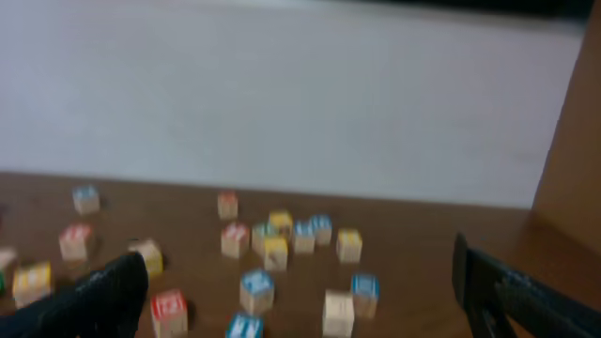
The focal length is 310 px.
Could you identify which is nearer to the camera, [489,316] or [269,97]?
[489,316]

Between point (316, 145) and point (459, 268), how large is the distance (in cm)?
53.4

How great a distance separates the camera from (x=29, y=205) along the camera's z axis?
515 mm

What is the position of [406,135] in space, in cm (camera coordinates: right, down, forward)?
(22.1, -6.5, 61.8)

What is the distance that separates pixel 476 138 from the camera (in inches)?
24.62

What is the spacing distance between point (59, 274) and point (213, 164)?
1.036 ft

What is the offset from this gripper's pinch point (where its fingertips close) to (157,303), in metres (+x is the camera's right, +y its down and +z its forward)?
(-0.142, 0.104, 0.214)

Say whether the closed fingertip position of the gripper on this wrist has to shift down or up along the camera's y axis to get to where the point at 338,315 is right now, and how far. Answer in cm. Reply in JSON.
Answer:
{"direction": "down", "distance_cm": 12.0}

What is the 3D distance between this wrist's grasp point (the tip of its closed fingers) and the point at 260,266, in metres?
0.348

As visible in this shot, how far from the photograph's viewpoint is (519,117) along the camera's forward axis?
2.013 ft

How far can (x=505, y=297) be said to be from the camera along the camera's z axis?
2.85 inches

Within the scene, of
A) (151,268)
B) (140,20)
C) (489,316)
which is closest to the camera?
(489,316)

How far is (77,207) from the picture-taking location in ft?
1.649

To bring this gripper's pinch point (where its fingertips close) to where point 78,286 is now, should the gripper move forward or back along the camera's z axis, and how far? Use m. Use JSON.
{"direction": "back", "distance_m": 0.028}

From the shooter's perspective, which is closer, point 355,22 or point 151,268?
point 151,268

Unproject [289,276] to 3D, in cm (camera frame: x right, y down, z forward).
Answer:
(-1.0, 14.6, 40.8)

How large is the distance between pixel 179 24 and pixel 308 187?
0.394 metres

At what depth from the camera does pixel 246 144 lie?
24.26 inches

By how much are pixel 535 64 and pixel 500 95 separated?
8.1 cm

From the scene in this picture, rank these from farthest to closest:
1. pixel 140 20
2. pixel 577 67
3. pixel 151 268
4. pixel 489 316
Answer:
1. pixel 577 67
2. pixel 140 20
3. pixel 151 268
4. pixel 489 316

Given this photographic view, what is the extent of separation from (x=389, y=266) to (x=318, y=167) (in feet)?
0.835

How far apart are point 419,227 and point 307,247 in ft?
0.762

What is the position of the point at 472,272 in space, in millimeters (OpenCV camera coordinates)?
(49, 30, 85)

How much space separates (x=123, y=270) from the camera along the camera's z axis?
79 millimetres

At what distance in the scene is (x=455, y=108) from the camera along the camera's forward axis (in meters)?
0.603

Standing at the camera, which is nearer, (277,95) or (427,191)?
(277,95)

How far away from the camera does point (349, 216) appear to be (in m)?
0.578
